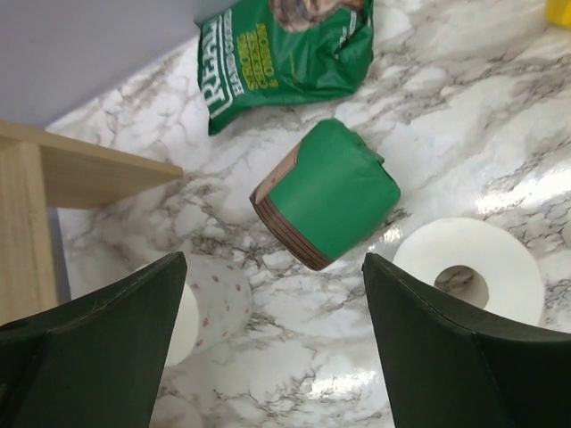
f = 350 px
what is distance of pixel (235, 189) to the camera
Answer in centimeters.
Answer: Roughly 46.5 centimeters from the viewpoint.
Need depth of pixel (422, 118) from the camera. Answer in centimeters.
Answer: About 38.0 centimeters.
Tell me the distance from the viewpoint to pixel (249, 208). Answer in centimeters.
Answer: Maybe 45.7 centimeters.
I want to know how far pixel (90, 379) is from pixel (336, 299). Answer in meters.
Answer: Close to 0.348 meters.
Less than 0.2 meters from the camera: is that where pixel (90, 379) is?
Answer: yes
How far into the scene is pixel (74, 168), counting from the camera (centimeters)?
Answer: Approximately 38.5 centimeters.
